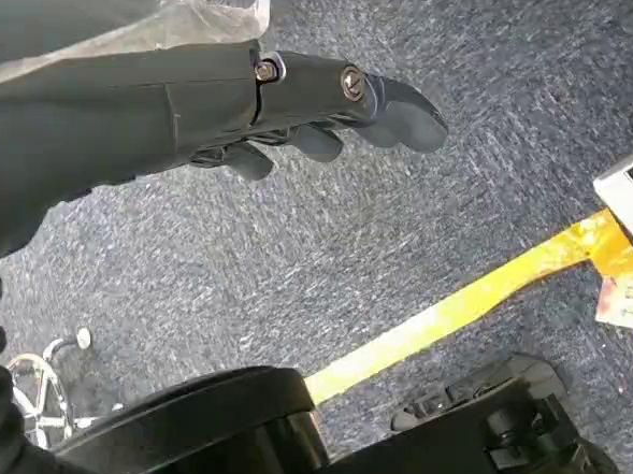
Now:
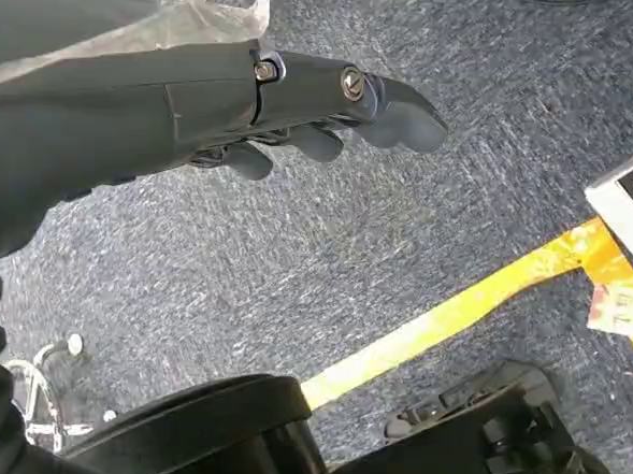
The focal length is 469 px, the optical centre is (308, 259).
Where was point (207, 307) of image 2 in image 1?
[214, 302]
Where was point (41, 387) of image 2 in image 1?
[51, 381]
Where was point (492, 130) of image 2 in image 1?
[499, 122]
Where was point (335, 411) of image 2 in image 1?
[342, 404]
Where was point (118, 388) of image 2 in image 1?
[126, 382]
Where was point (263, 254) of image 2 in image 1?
[269, 248]
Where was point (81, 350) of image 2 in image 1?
[89, 344]
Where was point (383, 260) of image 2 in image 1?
[389, 254]
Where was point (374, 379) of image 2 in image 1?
[381, 373]
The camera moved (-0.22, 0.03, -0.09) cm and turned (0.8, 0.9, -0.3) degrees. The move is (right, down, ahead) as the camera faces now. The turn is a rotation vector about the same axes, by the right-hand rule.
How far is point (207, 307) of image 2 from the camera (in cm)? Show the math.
In image 1: (214, 302)
Lens distortion: small
Corrected for the turn = (214, 302) rotated by (-0.8, -0.9, 0.3) degrees = (206, 308)
Shift in x = 206 − 207 = -1 px, too small to triangulate
Depth ≈ 87.8 cm
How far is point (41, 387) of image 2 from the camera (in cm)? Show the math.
In image 1: (51, 381)
Lens distortion: small
Corrected for the turn = (51, 381) rotated by (-0.8, -0.9, 0.3) degrees = (40, 388)
Shift in x = 40 − 41 = -1 px, too small to triangulate
Depth ≈ 112.7 cm
